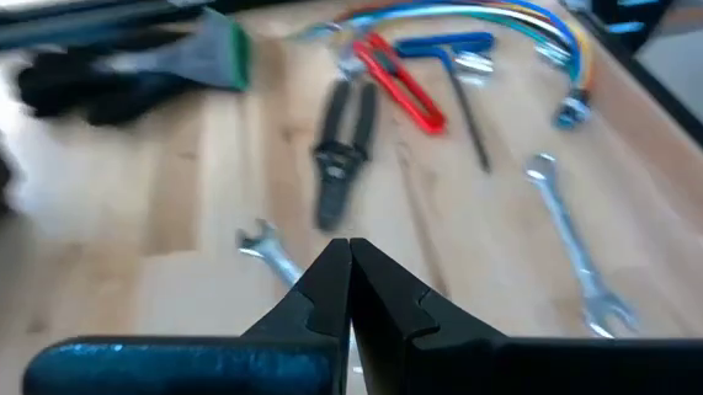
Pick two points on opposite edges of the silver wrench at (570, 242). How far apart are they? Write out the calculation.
True size ≈ 12.6 cm
Edges: (528, 160), (609, 316)
Apparent size = sqrt((609 - 528)^2 + (316 - 160)^2) = 176 px
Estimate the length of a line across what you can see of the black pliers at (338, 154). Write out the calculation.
True size ≈ 4.8 cm
Edges: (313, 150), (369, 159)
Apparent size = sqrt((369 - 313)^2 + (159 - 150)^2) = 57 px
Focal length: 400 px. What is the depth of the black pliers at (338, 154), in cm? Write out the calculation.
Distance from the camera = focal length * true size / apparent size = 400 * 4.8 / 57 = 33.7 cm
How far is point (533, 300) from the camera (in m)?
0.257
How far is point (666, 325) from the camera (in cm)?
24.0
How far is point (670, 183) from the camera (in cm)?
29.6
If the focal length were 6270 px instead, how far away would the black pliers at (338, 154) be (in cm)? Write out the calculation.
Distance from the camera = focal length * true size / apparent size = 6270 * 4.8 / 57 = 528.0 cm
